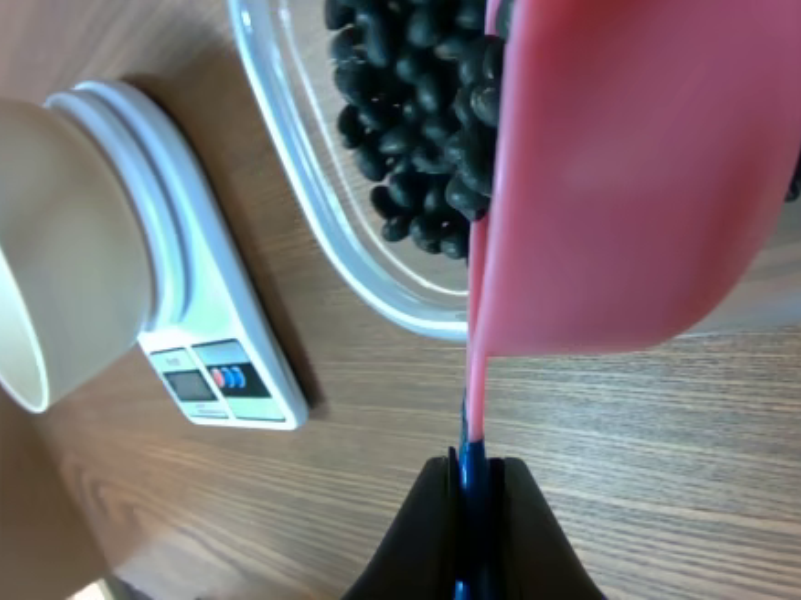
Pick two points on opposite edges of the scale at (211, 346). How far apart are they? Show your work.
Actual size ≈ 21.4 cm
Opposite edges: (90, 80), (247, 426)
Size in the image = √((247 − 90)² + (426 − 80)²) = 380 px
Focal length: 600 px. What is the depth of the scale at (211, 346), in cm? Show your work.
Distance from the camera = focal length × actual size / size in the image = 600 × 21.4 / 380 = 33.8 cm
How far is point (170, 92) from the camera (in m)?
0.31
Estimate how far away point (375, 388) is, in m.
0.29
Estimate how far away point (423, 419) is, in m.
0.28
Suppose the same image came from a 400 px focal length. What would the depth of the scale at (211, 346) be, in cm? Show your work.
Distance from the camera = focal length × actual size / size in the image = 400 × 21.4 / 380 = 22.5 cm
